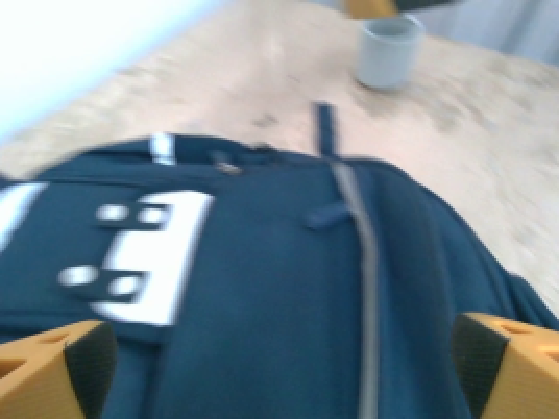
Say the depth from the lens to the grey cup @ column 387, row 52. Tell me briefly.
Depth: 42.4 cm.
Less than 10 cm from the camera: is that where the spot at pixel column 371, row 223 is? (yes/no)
no
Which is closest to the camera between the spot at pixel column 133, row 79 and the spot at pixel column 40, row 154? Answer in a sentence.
The spot at pixel column 40, row 154 is in front.
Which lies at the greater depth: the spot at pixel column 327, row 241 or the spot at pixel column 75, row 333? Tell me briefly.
The spot at pixel column 327, row 241, I'd say.
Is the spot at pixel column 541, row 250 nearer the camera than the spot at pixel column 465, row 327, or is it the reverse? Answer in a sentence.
The spot at pixel column 465, row 327 sits closer.
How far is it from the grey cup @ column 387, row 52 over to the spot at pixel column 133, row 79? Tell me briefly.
roughly 36.6 cm
